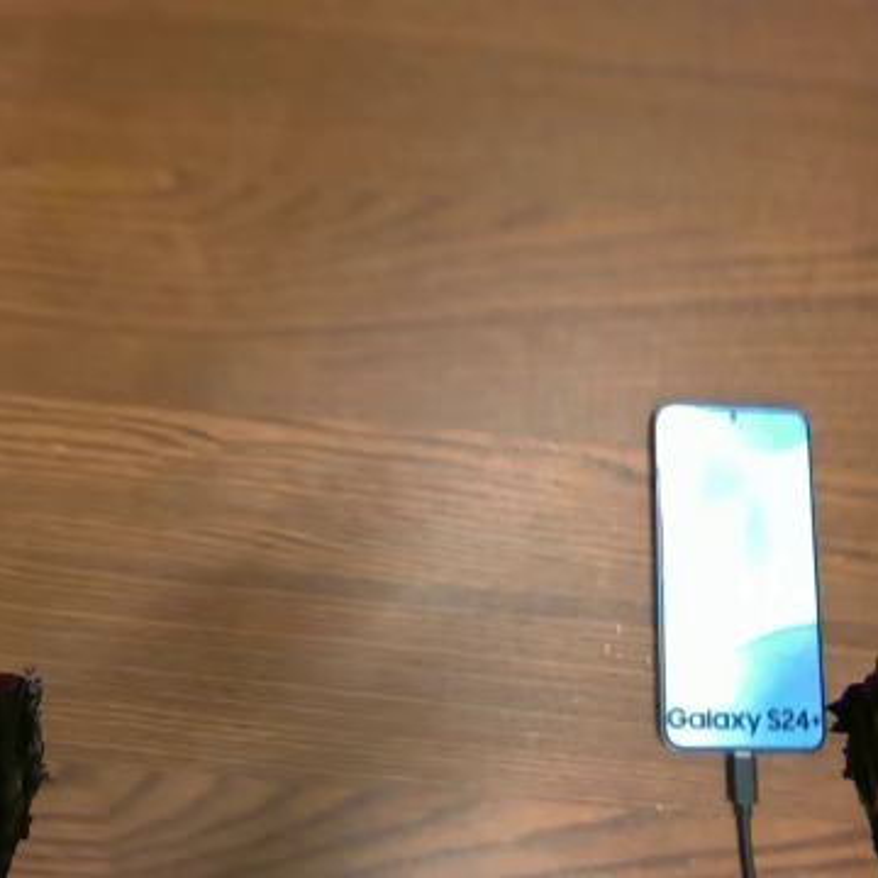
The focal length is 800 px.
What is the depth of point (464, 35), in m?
0.417
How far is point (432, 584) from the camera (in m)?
0.367
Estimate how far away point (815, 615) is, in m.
0.364
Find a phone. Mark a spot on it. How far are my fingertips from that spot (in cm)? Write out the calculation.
Where the fingertips would meet: at (417, 722), depth ≈ 9.5 cm
Phone: at (740, 618), depth ≈ 36.1 cm
Forward = object depth - fingertip depth = 36.1 - 9.5 = 26.6 cm
Right of the fingertips ≈ 14.5 cm
Down from the fingertips ≈ 4.7 cm
Distance = sqrt(forward^2 + right^2 + down^2) = sqrt(26.6^2 + 14.5^2 + 4.7^2) = 30.7 cm
